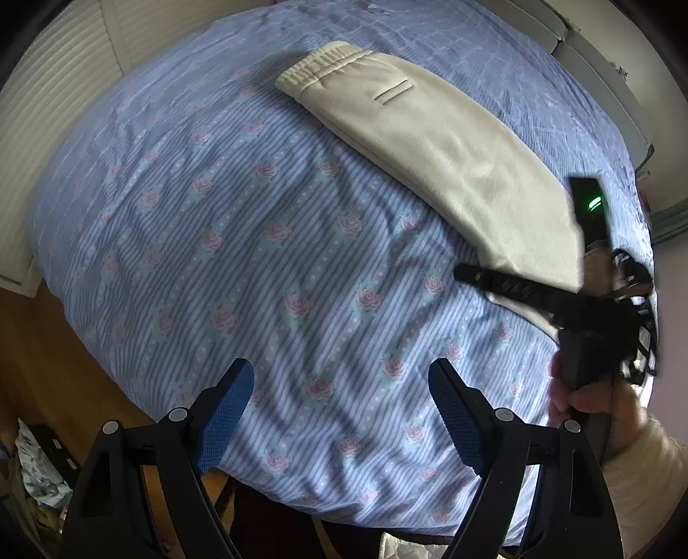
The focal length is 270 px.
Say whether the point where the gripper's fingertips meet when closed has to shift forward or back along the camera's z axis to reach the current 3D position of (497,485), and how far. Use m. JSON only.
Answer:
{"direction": "back", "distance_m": 0.087}

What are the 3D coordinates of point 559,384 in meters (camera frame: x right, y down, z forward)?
(0.157, 0.066, 0.133)

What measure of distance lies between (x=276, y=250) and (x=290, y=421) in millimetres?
148

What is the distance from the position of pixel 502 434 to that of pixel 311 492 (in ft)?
0.719

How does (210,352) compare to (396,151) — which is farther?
(396,151)

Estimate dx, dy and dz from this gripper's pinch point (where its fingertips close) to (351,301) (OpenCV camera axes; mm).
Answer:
(10, -27, 100)

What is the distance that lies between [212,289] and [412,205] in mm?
207

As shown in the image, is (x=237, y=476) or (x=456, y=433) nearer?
(x=456, y=433)

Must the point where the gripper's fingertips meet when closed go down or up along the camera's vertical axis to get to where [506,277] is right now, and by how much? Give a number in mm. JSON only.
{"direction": "up", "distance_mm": 45}

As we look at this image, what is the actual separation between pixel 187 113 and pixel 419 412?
43.3cm

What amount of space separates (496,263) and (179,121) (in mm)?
405

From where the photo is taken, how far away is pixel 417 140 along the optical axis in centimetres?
24.6

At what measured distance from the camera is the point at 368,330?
22.9cm

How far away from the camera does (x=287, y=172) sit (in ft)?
0.790

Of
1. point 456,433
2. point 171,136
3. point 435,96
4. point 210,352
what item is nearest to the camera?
point 456,433

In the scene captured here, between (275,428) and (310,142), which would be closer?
(275,428)

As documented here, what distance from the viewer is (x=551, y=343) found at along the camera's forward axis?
0.841 feet

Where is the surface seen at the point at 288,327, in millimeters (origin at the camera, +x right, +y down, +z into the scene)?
(-43, 29, 216)

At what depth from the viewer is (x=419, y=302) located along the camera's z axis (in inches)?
9.49

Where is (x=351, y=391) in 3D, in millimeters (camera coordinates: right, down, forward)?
(10, 85, 217)

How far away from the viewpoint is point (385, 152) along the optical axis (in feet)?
0.769

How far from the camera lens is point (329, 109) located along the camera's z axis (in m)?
0.230

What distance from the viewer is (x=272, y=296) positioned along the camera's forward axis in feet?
0.715

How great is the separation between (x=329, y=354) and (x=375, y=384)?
49mm

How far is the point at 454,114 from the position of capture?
27.9cm

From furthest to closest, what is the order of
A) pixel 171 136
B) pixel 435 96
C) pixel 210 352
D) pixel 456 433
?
pixel 435 96, pixel 171 136, pixel 210 352, pixel 456 433

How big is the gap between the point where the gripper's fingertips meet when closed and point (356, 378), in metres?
0.098
